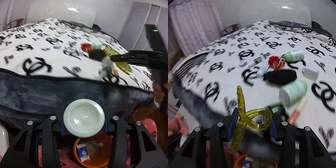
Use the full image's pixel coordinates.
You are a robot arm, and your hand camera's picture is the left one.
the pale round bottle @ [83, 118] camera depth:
3 inches.
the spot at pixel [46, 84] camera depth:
7 inches.
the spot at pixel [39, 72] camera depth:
8 inches.
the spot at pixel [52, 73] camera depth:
8 inches.
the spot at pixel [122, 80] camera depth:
11 inches.
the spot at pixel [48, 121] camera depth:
3 inches.
